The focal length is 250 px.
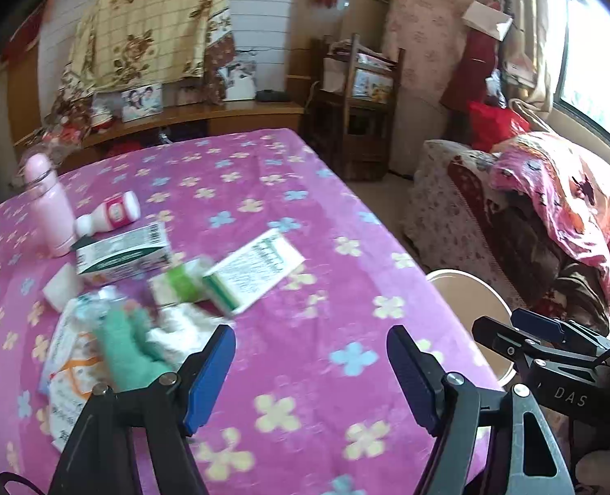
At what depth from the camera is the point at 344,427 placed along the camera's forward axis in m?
0.169

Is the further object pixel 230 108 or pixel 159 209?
pixel 230 108

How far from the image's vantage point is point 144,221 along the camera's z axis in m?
0.340

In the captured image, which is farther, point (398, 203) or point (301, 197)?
point (398, 203)

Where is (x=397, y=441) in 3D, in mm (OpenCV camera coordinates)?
(80, 166, 158)

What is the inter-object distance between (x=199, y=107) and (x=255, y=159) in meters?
1.059

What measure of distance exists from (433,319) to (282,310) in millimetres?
179

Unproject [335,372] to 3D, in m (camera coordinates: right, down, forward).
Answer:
(0.028, 0.113, 0.208)

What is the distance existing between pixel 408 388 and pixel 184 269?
248 mm

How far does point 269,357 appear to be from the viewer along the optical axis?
0.213 meters

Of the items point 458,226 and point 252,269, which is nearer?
point 252,269

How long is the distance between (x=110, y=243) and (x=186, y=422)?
10.21 inches

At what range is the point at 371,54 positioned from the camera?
3.615 ft

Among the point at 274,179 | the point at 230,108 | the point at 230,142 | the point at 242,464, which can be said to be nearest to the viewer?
the point at 242,464

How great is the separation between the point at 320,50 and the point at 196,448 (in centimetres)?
185.3

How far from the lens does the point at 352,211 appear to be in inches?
16.31

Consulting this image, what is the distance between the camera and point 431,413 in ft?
0.192

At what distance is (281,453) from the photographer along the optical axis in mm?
148

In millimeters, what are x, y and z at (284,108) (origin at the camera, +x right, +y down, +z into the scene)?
(-121, -797, 1278)

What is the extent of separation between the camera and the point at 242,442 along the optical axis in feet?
0.494

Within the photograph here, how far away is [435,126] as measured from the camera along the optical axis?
4.491 ft

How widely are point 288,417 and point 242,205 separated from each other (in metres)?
0.312

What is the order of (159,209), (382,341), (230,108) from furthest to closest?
(230,108)
(159,209)
(382,341)
